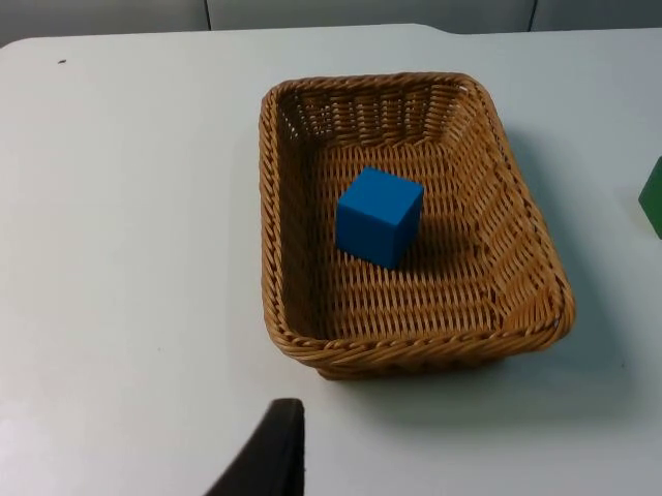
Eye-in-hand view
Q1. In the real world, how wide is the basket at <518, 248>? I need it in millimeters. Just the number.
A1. 200

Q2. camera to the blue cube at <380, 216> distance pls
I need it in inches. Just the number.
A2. 18.3

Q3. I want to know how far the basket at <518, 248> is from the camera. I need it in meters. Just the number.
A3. 0.465

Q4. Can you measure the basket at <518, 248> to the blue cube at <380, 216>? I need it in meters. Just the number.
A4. 0.104

